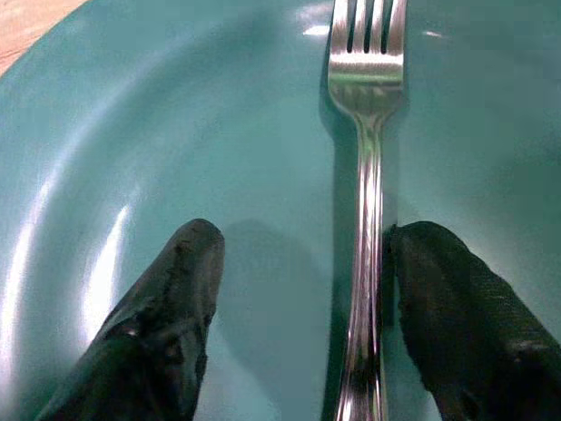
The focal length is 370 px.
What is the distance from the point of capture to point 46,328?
9.5cm

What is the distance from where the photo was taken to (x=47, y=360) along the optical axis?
9.3 centimetres

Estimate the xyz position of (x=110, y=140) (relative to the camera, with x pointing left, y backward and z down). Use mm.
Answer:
(50, -107, -20)

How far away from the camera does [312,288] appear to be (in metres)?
0.099

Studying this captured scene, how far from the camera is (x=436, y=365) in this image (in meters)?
0.076

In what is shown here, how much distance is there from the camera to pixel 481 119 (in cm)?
10.4

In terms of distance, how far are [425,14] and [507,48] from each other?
0.082 ft

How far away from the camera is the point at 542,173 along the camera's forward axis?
98 mm

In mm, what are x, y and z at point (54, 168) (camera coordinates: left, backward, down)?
(63, -101, -12)

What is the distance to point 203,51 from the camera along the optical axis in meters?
0.108

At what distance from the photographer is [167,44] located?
0.345 feet

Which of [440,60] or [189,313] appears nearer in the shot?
[189,313]

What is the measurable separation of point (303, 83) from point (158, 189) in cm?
5.5

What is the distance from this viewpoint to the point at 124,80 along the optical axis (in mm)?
105

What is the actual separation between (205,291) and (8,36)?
13.4 centimetres

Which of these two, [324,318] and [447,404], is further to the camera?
[324,318]

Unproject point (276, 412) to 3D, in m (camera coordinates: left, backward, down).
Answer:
(0.001, -0.091, 0.050)

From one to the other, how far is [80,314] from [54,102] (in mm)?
58

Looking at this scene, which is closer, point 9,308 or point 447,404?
point 447,404

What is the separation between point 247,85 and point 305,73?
0.018 metres
